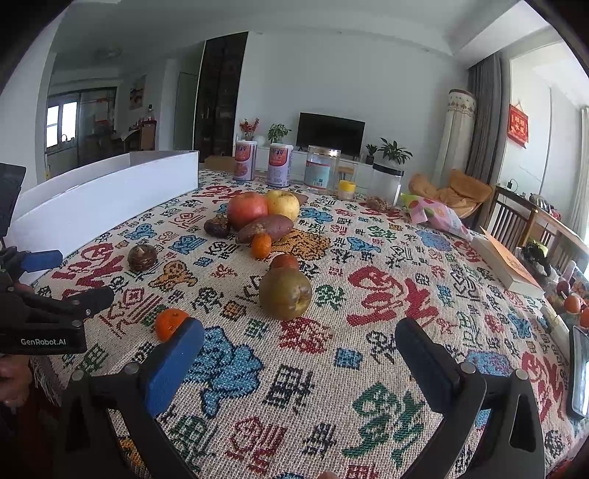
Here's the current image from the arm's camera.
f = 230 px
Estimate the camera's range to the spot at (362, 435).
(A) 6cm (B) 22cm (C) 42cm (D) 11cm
D
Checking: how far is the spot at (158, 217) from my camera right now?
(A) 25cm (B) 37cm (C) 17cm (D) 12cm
B
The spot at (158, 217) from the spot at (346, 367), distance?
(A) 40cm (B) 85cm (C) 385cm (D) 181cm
A
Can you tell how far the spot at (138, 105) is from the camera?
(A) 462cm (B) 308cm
B
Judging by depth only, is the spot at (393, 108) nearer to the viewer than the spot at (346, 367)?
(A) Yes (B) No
B
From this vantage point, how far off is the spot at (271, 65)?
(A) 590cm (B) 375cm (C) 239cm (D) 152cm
C
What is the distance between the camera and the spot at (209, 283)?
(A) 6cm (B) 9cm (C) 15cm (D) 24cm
D
